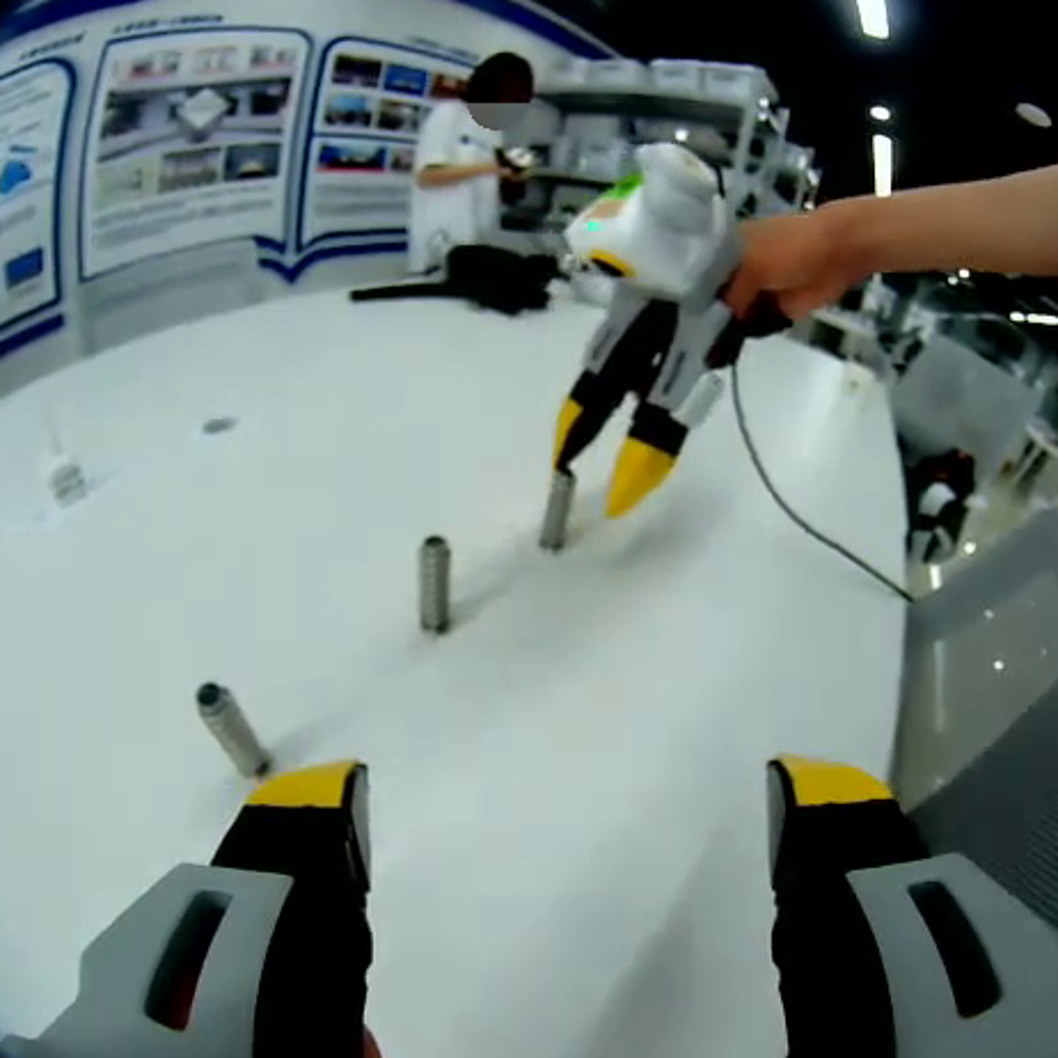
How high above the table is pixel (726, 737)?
0 mm

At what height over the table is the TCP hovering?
87 mm

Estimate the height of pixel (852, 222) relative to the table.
251 mm

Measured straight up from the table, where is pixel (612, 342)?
131 mm

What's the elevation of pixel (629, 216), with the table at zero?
209 mm

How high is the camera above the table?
202 mm

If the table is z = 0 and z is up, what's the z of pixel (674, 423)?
106 mm

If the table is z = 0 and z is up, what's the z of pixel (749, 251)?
209 mm

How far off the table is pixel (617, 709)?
0 mm

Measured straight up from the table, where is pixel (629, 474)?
73 mm

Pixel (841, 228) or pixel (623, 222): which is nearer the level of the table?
Pixel (623, 222)

